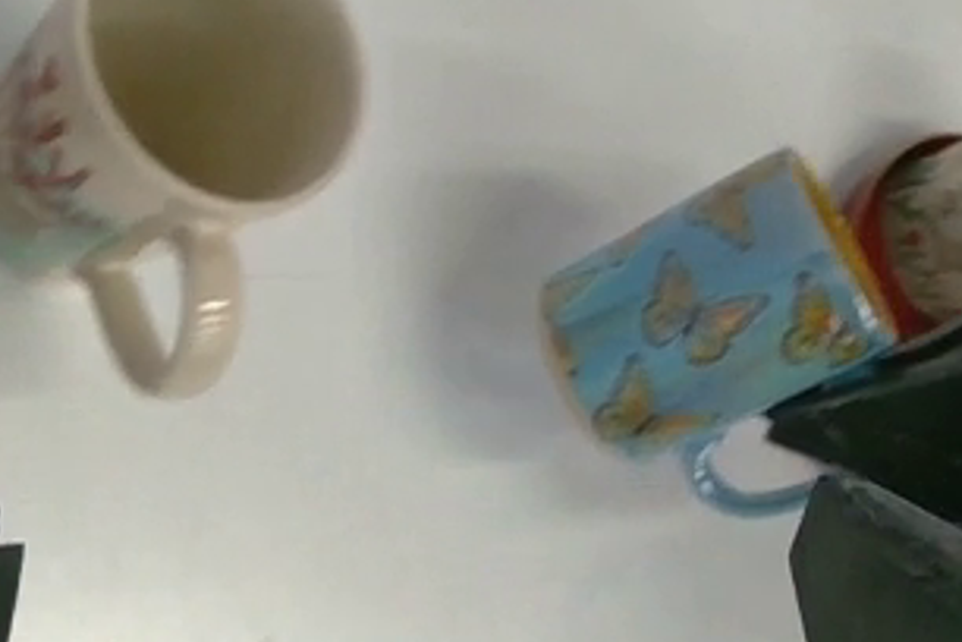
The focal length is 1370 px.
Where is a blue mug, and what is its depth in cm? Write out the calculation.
Location: (715, 316)
Opposite edges: (596, 433), (873, 277)
Size in pixels = sqrt((873 - 596)**2 + (433 - 277)**2) = 318 px
True size ~ 11.5 cm
Depth = focal length * true size / size in pixels = 1370 * 11.5 / 318 = 49.5 cm
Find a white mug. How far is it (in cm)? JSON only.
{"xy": [187, 67], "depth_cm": 45.1}
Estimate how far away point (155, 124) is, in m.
0.472
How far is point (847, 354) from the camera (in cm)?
48.7
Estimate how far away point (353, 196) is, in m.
0.582
